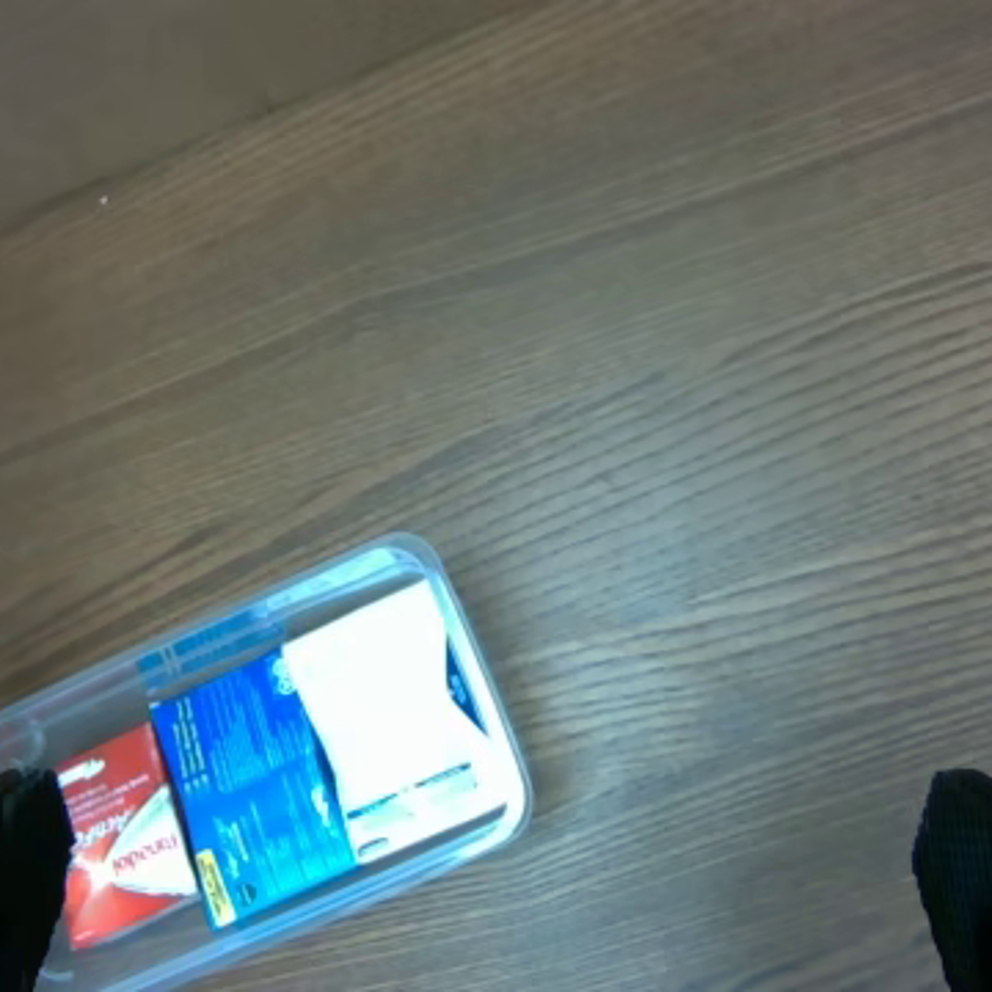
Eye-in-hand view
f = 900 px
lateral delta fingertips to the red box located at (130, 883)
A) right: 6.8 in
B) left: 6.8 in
B
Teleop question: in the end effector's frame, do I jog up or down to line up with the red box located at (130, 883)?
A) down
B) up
A
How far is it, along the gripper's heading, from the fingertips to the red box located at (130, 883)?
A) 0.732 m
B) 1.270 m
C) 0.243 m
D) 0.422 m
C
